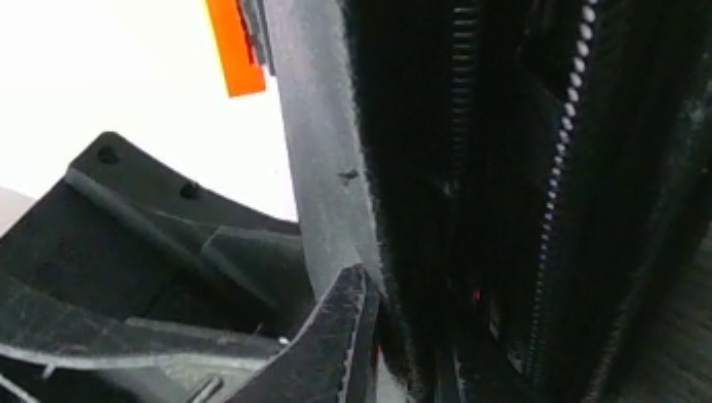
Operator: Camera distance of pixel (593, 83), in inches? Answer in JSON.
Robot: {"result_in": 3}
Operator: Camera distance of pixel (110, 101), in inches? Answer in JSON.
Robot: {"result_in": 30}
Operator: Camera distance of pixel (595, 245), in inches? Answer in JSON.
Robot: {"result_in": 4}
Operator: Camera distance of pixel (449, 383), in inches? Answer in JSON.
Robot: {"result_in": 4}
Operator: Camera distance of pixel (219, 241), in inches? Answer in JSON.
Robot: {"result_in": 11}
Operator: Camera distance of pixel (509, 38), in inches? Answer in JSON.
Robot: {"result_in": 4}
